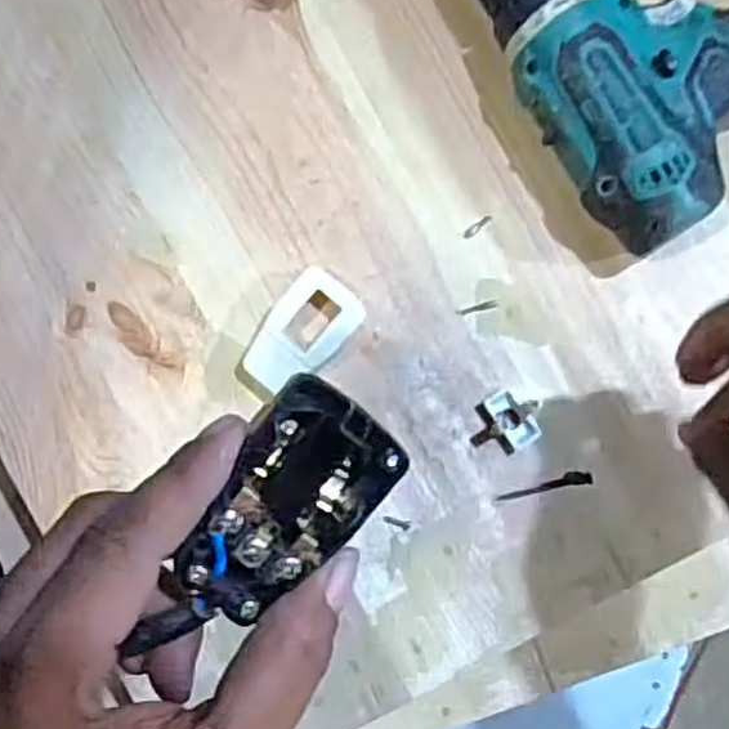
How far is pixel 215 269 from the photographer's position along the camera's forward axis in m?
0.480

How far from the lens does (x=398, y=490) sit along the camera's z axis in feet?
1.528

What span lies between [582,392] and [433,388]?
0.076m

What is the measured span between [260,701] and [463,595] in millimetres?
279

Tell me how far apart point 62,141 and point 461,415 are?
0.256 meters

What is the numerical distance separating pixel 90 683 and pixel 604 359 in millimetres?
363

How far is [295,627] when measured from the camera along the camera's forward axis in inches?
7.94

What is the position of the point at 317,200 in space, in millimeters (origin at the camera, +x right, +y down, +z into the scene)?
(-27, -82, 488)

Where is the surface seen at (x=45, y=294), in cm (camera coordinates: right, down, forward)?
(-17.1, -3.5, 47.5)

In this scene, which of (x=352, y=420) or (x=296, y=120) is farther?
(x=296, y=120)

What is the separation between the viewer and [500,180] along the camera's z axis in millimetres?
493

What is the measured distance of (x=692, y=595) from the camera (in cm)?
49.7

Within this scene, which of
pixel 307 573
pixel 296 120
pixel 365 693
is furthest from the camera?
pixel 296 120

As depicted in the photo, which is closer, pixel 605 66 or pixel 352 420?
pixel 352 420

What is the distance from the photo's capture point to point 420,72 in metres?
0.499

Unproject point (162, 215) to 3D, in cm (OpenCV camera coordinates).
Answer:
(-10.8, -7.5, 48.4)

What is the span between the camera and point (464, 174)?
491 mm

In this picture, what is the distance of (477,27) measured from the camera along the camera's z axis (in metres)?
0.502

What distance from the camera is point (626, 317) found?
48.4cm

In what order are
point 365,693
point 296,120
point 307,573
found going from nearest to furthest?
point 307,573, point 365,693, point 296,120

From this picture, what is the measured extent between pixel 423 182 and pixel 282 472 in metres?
0.296

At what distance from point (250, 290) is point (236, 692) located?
0.308m
